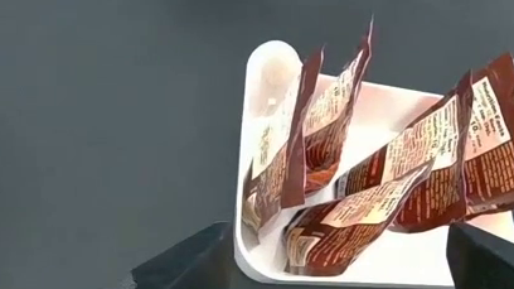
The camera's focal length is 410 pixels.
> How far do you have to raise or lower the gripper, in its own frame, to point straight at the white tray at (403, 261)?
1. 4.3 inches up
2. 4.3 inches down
2
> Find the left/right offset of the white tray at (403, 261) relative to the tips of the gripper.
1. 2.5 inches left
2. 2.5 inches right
2
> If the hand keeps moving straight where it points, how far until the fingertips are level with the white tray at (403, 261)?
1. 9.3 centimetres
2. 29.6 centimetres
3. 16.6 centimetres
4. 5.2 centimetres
3
